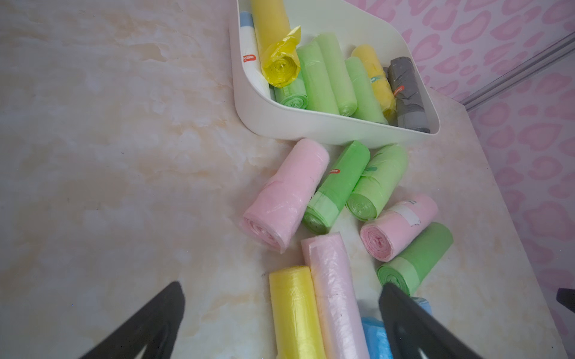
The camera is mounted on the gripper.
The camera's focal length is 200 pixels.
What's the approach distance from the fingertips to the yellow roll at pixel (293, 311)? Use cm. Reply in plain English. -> The fingertips would draw even with the yellow roll at pixel (293, 311) after a forward move of 4.8 centimetres.
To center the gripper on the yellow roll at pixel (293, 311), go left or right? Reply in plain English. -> The side of the gripper that the yellow roll at pixel (293, 311) is on is the right.
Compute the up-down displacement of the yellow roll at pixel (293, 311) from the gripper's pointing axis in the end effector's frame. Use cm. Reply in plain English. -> In the gripper's frame, the yellow roll at pixel (293, 311) sits relative to its pointing line, up or down, at 9.2 centimetres down.
